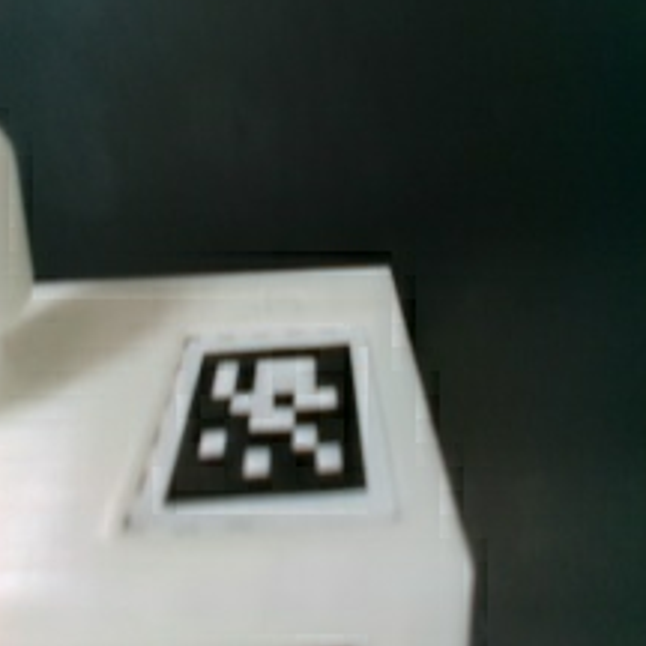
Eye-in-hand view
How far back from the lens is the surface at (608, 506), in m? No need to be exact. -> 0.11
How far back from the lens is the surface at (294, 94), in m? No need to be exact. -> 0.10
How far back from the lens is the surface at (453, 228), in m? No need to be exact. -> 0.10
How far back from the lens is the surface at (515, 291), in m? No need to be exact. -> 0.10
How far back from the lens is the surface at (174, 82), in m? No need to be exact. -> 0.10
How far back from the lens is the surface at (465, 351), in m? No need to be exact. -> 0.10
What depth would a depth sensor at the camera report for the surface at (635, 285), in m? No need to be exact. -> 0.10
